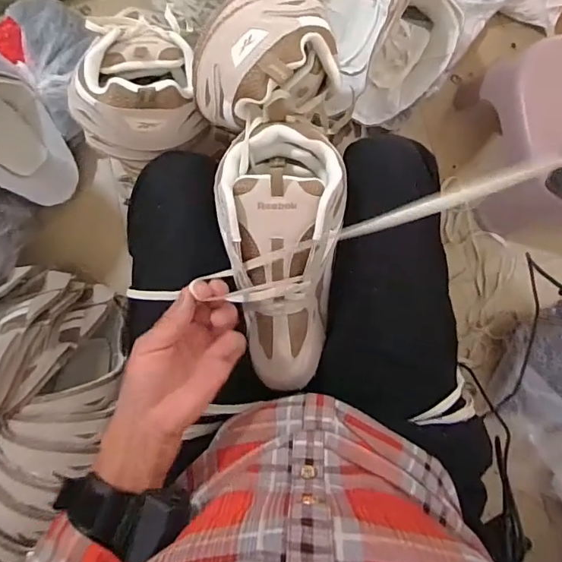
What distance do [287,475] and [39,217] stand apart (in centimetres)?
71.9

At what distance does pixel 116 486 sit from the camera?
372mm

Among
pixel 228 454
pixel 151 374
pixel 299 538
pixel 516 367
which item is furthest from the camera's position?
pixel 516 367

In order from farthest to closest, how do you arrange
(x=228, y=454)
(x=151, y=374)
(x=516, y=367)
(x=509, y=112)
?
(x=516, y=367), (x=509, y=112), (x=228, y=454), (x=151, y=374)

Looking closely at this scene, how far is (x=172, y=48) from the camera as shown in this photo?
46.3cm

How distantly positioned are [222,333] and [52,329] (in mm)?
417

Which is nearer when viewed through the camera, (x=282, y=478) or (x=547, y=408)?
(x=282, y=478)

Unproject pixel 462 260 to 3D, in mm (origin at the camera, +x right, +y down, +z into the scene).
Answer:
(340, -43, 876)

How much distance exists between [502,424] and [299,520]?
58.9 cm

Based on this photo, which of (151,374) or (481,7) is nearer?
(151,374)

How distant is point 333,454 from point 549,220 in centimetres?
67.6

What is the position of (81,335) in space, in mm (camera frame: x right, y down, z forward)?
(-301, 76, 735)

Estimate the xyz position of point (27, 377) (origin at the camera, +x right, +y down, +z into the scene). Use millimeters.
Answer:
(-353, 127, 687)

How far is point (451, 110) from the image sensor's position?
0.85 metres

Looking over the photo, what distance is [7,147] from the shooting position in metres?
0.89

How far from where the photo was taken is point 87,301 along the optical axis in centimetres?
79.8

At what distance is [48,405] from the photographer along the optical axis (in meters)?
0.70

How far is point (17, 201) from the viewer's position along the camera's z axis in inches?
32.75

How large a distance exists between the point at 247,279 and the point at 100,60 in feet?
0.88

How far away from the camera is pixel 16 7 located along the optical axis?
85.5cm

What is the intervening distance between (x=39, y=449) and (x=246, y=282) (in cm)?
45.1

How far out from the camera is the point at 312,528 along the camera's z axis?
0.28 meters
